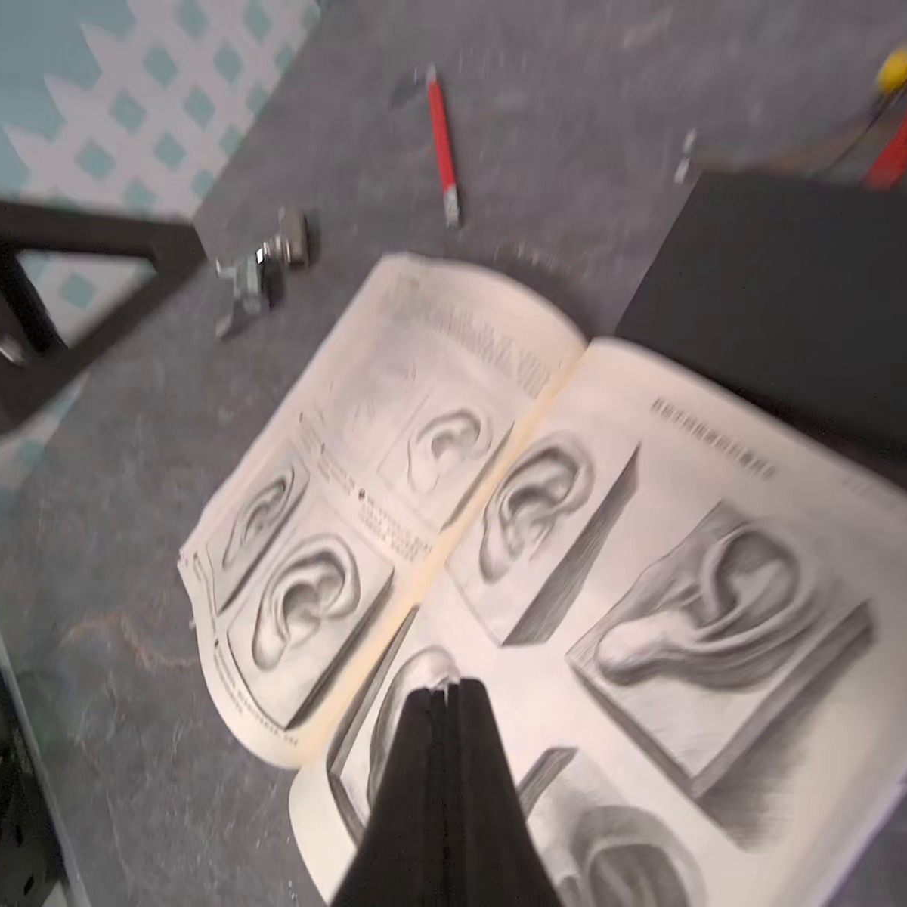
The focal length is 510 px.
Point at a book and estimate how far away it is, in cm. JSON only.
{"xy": [503, 505], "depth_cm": 26.1}
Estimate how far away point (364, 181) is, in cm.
44.6
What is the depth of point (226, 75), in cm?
60.1
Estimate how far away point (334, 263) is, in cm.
42.6
